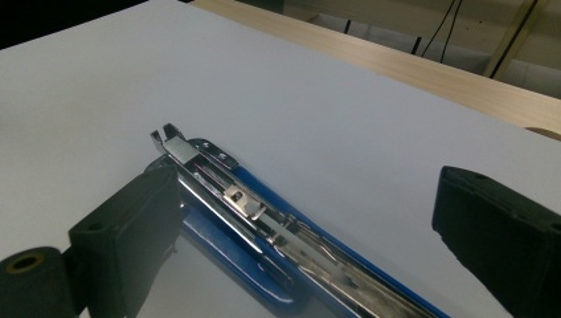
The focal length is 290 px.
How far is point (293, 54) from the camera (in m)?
0.320
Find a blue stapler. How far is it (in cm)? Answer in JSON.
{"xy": [289, 261], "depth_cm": 13.0}
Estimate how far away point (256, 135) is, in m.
0.233
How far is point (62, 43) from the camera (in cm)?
36.4
